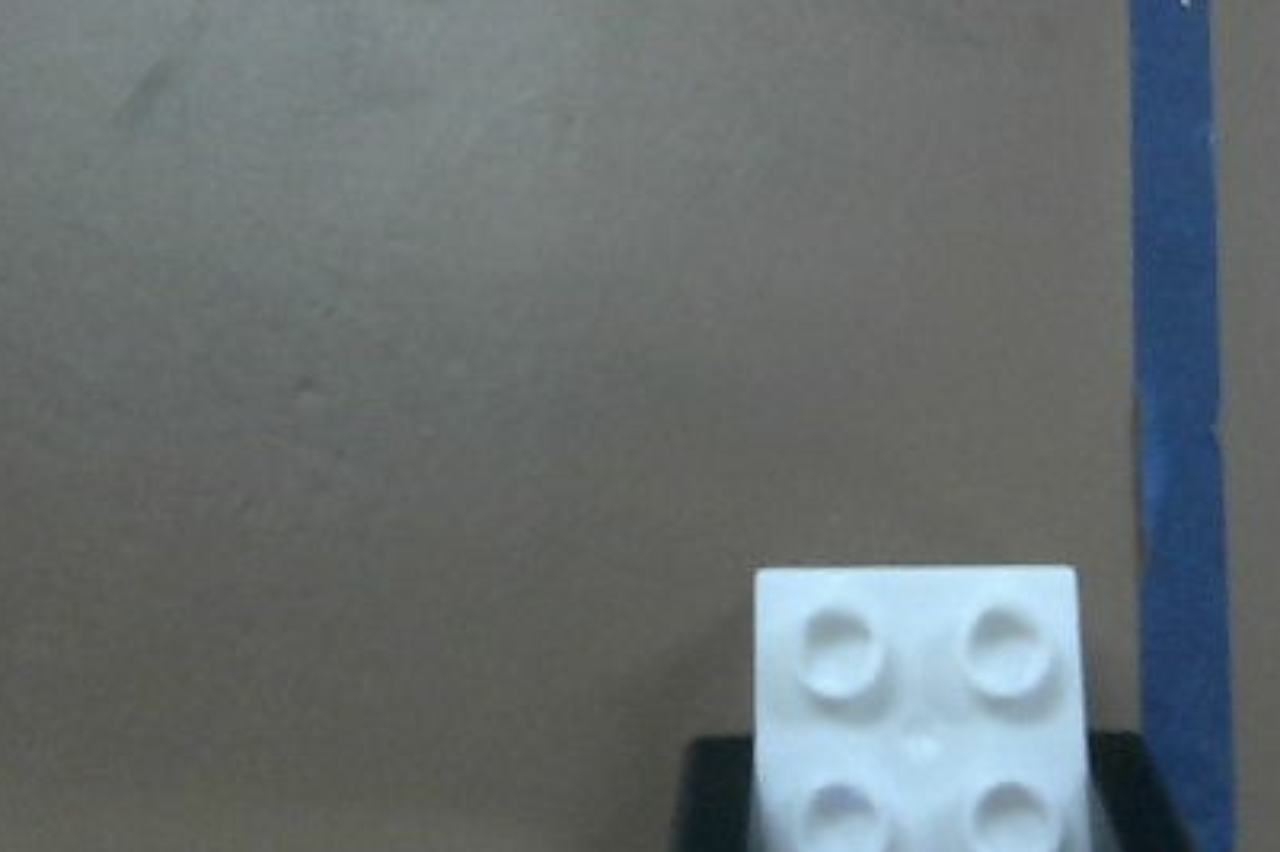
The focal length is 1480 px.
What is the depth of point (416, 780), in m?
0.159
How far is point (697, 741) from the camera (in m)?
0.158
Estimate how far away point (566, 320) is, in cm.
17.3
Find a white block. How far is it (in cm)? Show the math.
Pixel: (920, 735)
Edge pixels: (754, 742), (1083, 738)
Size in pixels = √((1083 - 754)² + (742 - 738)²) = 329 px
Physical size ≈ 3.2 cm
Distance from the camera = focal length · physical size / size in pixels = 1480 · 3.2 / 329 = 14.4 cm
